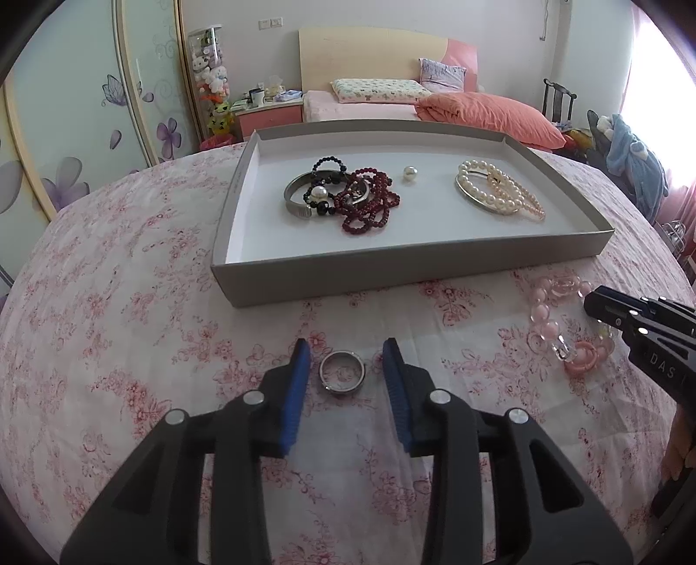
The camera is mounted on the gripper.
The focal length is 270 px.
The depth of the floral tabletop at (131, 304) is 6 inches.
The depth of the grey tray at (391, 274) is 6 inches.
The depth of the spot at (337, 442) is 4 inches.
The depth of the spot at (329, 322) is 5 inches.
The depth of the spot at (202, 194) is 9 inches.
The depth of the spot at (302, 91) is 63 inches.
